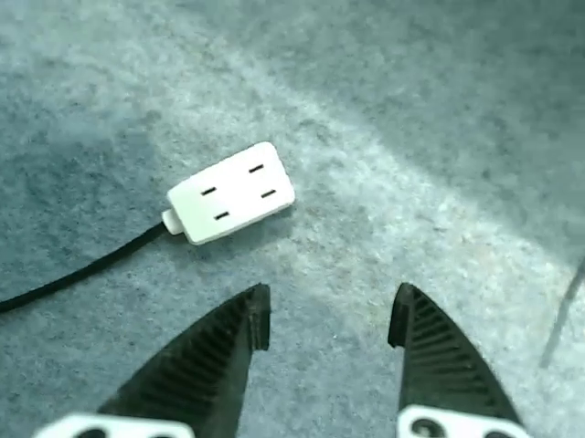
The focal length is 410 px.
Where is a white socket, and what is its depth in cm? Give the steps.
Location: (234, 194)
Opposite edges: (165, 226), (284, 169)
Size in the image = sqrt((284 - 165)**2 + (226 - 169)**2) = 132 px
Real size ~ 5.9 cm
Distance = focal length * real size / size in the image = 410 * 5.9 / 132 = 18.3 cm
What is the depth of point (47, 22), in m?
0.185
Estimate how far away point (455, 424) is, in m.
0.072
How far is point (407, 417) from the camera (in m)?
0.074
